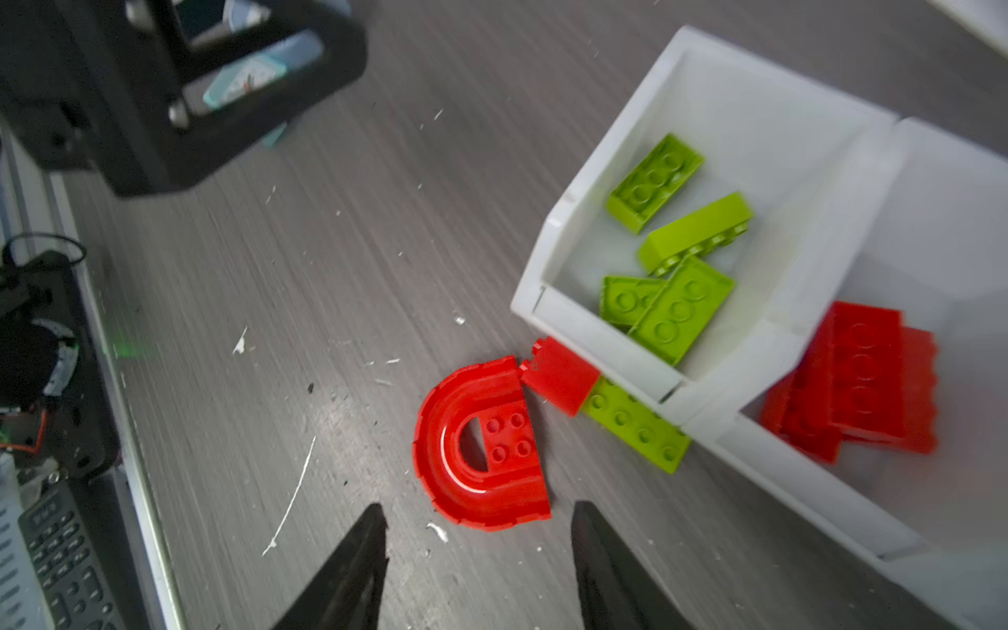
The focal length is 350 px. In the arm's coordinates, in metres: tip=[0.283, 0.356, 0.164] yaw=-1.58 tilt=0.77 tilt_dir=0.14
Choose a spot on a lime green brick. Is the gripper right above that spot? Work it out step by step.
Lime green brick: at (670, 165)
Spot straight below the gripper: (508, 468)
Offset right in the image ≈ 0.121 m
Offset up in the image ≈ 0.191 m
Image right, in the arm's axes = (cos(yaw), sin(yaw)) = (cos(-1.58), sin(-1.58)) = (-0.009, -1.000)
Image up, in the arm's axes = (-sin(yaw), cos(yaw)) = (1.000, -0.009)
Move = offset right * image right + offset up * image up = 0.121 * (-0.009, -1.000) + 0.191 * (1.000, -0.009) = (0.190, -0.123) m
Target = tip + move = (0.283, 0.356) + (0.190, -0.123) = (0.473, 0.233) m
Distance to move = sqrt(0.190^2 + (-0.123)^2) = 0.226 m
Lined up (within 0.02 m)? 0.226 >= 0.02, so no
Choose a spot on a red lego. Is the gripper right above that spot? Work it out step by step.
Red lego: at (558, 375)
Spot straight below the gripper: (508, 468)
Offset right in the image ≈ 0.033 m
Offset up in the image ≈ 0.051 m
Image right, in the arm's axes = (cos(yaw), sin(yaw)) = (cos(-1.58), sin(-1.58)) = (-0.009, -1.000)
Image up, in the arm's axes = (-sin(yaw), cos(yaw)) = (1.000, -0.009)
Move = offset right * image right + offset up * image up = 0.033 * (-0.009, -1.000) + 0.051 * (1.000, -0.009) = (0.051, -0.033) m
Target = tip + move = (0.283, 0.356) + (0.051, -0.033) = (0.334, 0.323) m
Distance to move = sqrt(0.051^2 + (-0.033)^2) = 0.061 m
Lined up (within 0.02 m)? 0.061 >= 0.02, so no
